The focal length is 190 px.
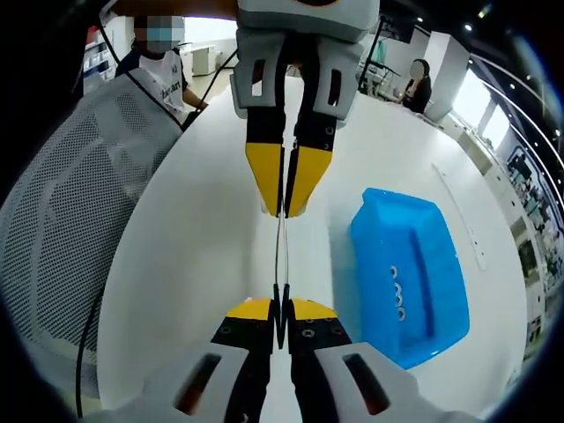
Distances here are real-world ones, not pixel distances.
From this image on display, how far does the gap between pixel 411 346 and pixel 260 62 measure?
27.3cm

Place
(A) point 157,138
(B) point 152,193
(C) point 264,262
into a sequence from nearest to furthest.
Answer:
(C) point 264,262, (B) point 152,193, (A) point 157,138

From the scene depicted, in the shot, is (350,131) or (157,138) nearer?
(157,138)

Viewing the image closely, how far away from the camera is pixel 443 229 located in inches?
6.38

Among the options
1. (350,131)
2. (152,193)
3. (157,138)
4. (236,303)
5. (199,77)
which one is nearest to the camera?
(236,303)

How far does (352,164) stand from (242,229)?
201 mm

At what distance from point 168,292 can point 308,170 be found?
0.508ft

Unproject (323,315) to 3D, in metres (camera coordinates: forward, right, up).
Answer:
(0.082, 0.020, -0.050)

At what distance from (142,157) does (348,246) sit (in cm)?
30.3

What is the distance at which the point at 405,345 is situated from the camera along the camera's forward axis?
0.407 ft

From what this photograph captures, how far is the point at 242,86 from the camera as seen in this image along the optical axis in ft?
0.29

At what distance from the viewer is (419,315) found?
0.478 feet

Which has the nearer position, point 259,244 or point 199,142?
point 259,244

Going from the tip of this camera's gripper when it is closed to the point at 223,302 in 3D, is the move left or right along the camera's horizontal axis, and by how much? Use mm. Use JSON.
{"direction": "left", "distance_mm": 55}

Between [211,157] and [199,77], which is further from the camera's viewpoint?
[199,77]

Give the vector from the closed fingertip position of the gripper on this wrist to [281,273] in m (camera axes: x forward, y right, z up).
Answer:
(0.039, -0.006, 0.009)

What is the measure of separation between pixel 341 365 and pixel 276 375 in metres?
0.10

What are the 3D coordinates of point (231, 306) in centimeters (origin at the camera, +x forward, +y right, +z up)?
(14.0, -4.4, -7.6)

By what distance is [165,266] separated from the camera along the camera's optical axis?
0.15 meters

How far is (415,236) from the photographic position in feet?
0.67

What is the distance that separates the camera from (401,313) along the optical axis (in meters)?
0.15

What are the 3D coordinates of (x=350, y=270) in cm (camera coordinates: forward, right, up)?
(17.4, 6.7, -5.4)

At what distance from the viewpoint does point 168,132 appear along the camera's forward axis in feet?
0.81

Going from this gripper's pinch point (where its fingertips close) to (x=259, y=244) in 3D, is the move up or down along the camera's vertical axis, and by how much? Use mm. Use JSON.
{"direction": "up", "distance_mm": 34}

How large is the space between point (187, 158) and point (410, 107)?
236.2 cm

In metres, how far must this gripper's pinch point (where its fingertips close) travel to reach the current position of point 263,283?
0.04

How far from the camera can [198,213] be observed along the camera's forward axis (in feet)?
0.62
